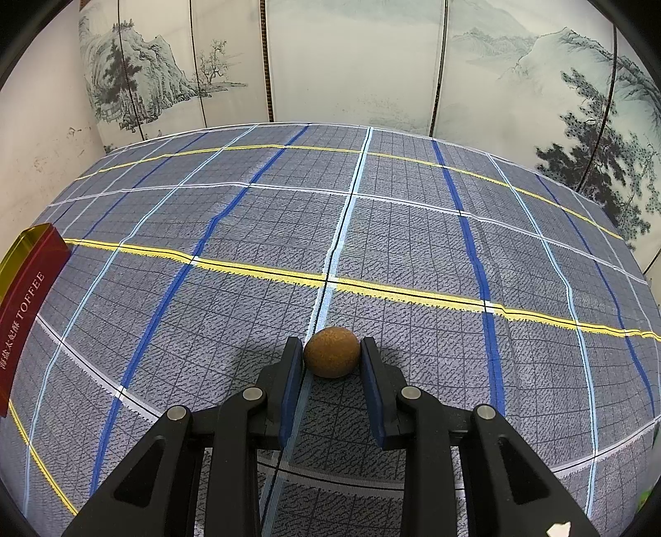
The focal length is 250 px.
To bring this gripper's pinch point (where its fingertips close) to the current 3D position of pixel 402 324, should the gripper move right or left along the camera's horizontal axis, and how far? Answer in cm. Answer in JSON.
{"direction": "right", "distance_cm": 4.1}

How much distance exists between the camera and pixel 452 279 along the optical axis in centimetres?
15.6

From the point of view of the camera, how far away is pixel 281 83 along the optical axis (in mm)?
580

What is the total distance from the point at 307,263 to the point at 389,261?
5.5 centimetres

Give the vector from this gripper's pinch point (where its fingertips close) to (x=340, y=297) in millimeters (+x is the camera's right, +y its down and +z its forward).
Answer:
(6, -27, 20)

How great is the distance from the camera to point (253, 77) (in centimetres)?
60.0

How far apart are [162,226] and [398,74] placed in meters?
0.676

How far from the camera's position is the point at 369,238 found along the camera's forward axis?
7.18 inches

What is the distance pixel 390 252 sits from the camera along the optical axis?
0.570ft

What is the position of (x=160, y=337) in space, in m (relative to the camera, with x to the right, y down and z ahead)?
(-0.104, 0.035, 0.130)

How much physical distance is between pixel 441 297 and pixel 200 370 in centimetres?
14.7

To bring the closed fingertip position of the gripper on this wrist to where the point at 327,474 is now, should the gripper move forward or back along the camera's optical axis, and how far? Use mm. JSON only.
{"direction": "back", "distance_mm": 41}

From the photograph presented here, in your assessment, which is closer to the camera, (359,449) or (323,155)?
(359,449)

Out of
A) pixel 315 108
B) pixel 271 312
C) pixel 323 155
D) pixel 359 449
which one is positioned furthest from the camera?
pixel 315 108

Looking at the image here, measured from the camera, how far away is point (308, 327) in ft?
0.450

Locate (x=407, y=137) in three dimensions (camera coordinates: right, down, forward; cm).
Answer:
(12.6, -22.5, 34.1)

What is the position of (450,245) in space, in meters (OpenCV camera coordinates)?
(0.094, -0.028, 0.179)

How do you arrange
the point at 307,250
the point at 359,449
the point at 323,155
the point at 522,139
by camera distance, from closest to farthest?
1. the point at 359,449
2. the point at 307,250
3. the point at 323,155
4. the point at 522,139

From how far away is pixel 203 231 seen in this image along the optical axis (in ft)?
0.627

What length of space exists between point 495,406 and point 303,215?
19.0 cm

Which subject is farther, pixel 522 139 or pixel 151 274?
pixel 522 139

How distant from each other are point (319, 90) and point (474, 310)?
28.64 inches

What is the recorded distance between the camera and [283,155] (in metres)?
0.285

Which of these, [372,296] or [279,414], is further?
[372,296]

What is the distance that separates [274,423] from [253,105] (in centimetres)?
91.9

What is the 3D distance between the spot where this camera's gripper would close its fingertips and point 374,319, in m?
0.031

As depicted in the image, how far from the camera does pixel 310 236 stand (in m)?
0.184
